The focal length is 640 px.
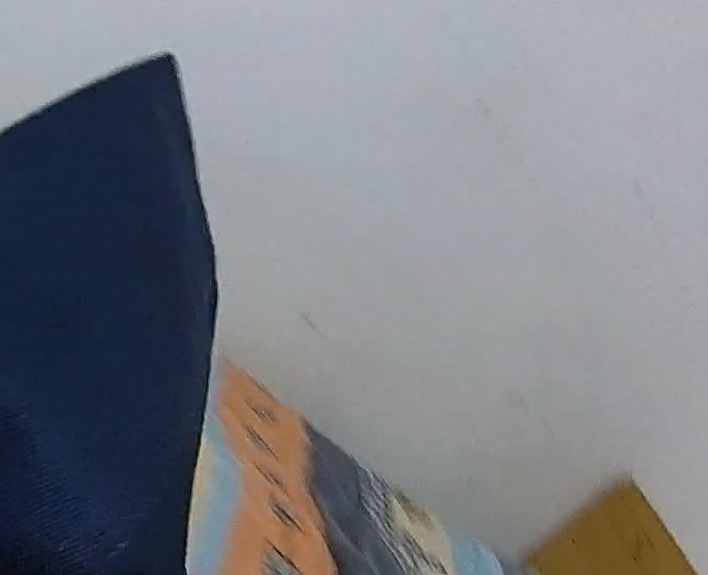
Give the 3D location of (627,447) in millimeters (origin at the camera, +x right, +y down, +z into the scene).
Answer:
(646, 315, 1343)

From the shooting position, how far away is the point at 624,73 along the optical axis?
3.286ft

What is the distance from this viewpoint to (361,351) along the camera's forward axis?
42.62 inches

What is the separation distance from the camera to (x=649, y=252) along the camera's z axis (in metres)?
1.149

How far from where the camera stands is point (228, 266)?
96.9 cm

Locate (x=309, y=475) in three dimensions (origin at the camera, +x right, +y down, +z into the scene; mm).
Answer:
(-53, 236, 787)

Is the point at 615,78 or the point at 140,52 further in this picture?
the point at 615,78

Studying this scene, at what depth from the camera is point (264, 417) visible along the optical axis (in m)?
0.849

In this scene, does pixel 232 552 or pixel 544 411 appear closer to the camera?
pixel 232 552

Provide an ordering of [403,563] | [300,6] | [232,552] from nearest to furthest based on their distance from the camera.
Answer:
[232,552], [403,563], [300,6]

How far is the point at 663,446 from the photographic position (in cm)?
137.3

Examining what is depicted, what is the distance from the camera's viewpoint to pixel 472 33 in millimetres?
927

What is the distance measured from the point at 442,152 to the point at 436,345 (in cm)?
33.3

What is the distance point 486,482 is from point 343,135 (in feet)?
2.479

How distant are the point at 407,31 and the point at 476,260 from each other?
384 mm

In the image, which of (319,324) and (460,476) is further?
(460,476)

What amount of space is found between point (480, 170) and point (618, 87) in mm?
310

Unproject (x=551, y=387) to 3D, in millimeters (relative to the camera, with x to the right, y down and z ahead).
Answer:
(398, 174, 1218)

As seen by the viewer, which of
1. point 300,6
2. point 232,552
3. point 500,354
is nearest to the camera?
point 232,552

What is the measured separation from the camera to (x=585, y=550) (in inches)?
51.68

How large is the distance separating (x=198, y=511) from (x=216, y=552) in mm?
41

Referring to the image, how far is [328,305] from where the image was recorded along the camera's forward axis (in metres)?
1.037

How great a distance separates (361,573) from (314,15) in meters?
0.730
